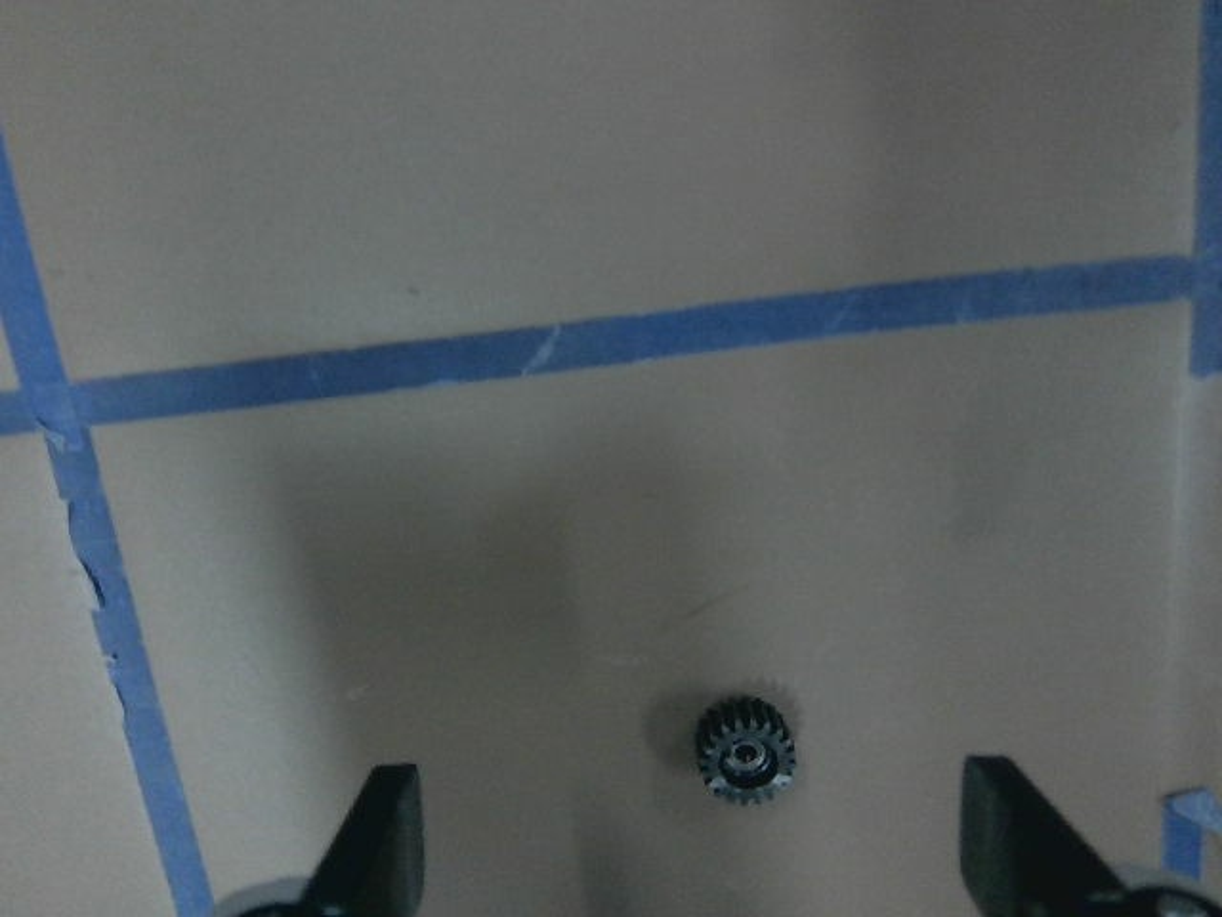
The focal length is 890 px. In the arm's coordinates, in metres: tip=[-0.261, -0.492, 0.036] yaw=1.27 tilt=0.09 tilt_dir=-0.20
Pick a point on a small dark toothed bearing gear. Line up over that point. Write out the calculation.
Small dark toothed bearing gear: at (745, 744)
Spot straight below the gripper: (669, 674)
Offset right in the picture ~ 0.017 m
Offset up in the picture ~ -0.014 m
Picture right, in the arm's axes = (cos(yaw), sin(yaw)) = (cos(1.27), sin(1.27)) = (0.296, 0.955)
Picture up, in the arm's axes = (-sin(yaw), cos(yaw)) = (-0.955, 0.296)
Move = offset right * picture right + offset up * picture up = 0.017 * (0.296, 0.955) + (-0.014) * (-0.955, 0.296) = (0.018, 0.012) m
Goal = tip + move = (-0.261, -0.492) + (0.018, 0.012) = (-0.243, -0.480) m
Length of the move = sqrt(0.018**2 + 0.012**2) = 0.022 m
Lined up before the move (within 0.02 m)? 0.022 >= 0.02, so no
